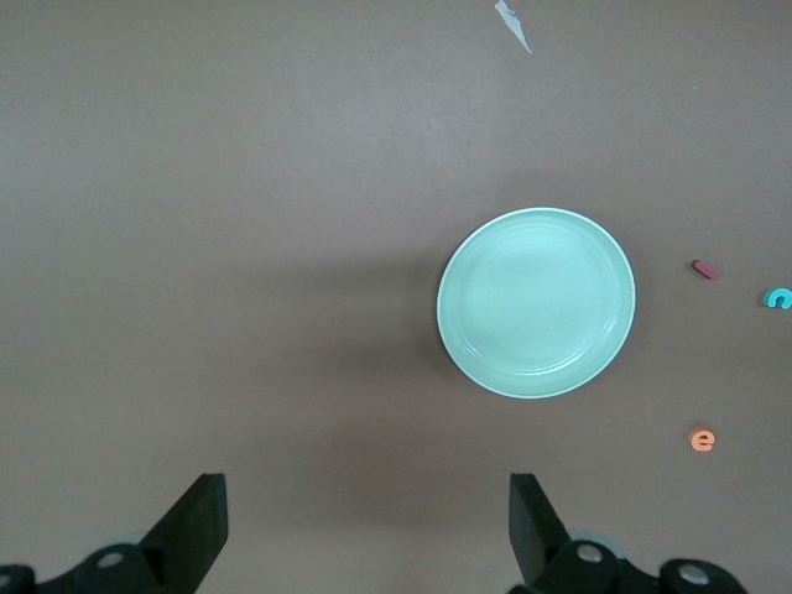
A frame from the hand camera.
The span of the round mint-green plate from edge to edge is one hundred ninety-five millimetres.
